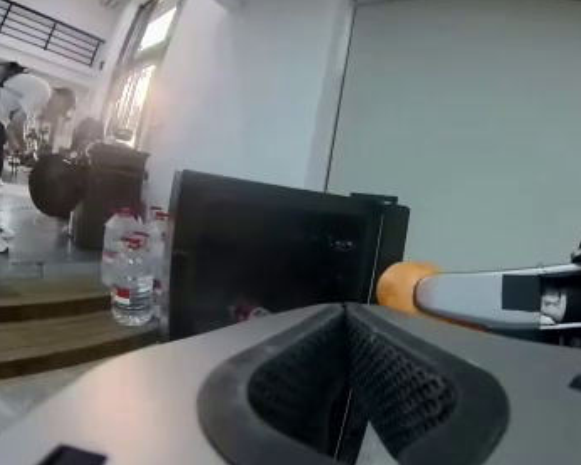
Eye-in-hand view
(1) Along the viewing direction, how far away is point (519,116)?
Solution: 1.0 m
(2) Distance of point (202,136) from the lens?
Solution: 2.2 m
(3) camera to point (264,148) longer than camera to point (418,229)? Write 1 for yes and 0 for no.
Solution: 1
(4) Tell me the distance from the viewpoint to point (276,121).
Solution: 1.7 m
(5) Can you estimate how far point (202,136) is from point (519,116)?
Solution: 2.5 m
(6) Need depth of point (442,118) from the camera.
Solution: 1.3 m
